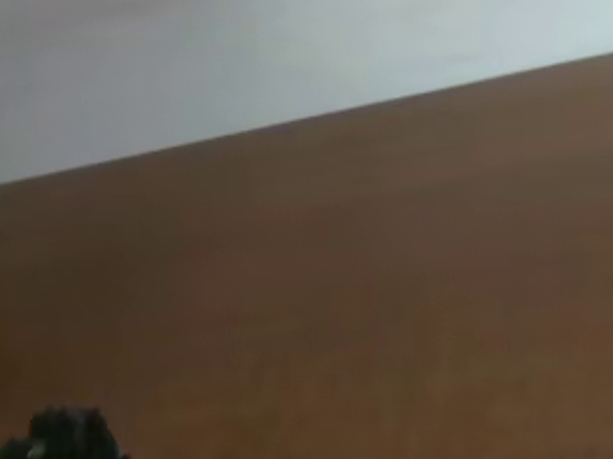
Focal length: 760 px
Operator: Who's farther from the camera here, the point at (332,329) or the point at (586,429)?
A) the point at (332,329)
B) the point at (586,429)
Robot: A) the point at (332,329)
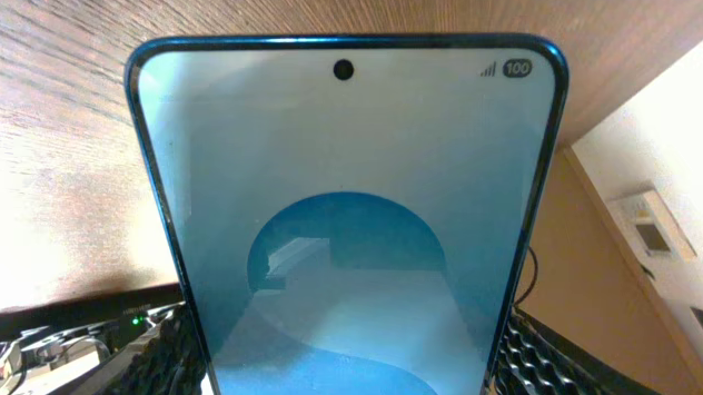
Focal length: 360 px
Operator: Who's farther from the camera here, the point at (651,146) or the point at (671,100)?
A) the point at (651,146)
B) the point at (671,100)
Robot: A) the point at (651,146)
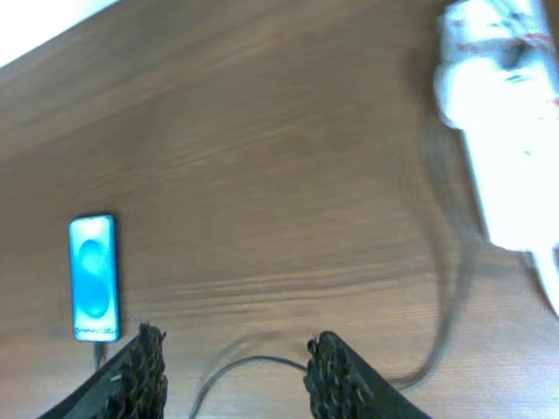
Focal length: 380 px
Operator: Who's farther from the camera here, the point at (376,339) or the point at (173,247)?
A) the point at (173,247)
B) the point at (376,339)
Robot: A) the point at (173,247)
